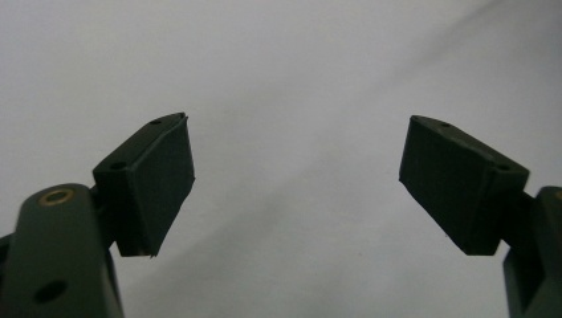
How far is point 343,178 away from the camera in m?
0.156

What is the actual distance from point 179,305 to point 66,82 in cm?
14.9

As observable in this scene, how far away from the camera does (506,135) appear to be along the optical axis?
0.177m

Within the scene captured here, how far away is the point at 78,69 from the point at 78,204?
0.156m

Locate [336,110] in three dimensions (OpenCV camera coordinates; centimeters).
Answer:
(3.5, -3.0, 17.8)

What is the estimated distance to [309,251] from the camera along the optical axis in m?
0.136

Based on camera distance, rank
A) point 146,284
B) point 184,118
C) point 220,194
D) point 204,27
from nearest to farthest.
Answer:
point 184,118 → point 146,284 → point 220,194 → point 204,27

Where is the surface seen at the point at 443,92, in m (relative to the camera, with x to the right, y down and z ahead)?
(0.110, -0.045, 0.191)

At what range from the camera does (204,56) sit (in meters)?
0.193

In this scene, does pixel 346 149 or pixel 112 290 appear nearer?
pixel 112 290

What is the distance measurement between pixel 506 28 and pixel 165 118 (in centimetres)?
26.9

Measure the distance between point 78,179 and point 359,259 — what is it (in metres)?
0.146

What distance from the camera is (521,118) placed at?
184 millimetres

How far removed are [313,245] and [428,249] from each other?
2.26 inches

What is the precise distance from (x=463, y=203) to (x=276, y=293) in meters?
0.085

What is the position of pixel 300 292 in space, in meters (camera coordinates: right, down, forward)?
(0.009, 0.060, 0.127)

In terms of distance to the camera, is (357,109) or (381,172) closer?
(381,172)

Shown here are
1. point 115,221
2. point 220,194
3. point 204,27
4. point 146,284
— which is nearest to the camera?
point 115,221

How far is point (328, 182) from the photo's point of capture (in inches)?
6.07

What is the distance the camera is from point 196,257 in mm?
132

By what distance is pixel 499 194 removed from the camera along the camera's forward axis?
7.3 cm

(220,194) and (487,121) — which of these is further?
(487,121)

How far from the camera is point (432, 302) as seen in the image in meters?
0.129
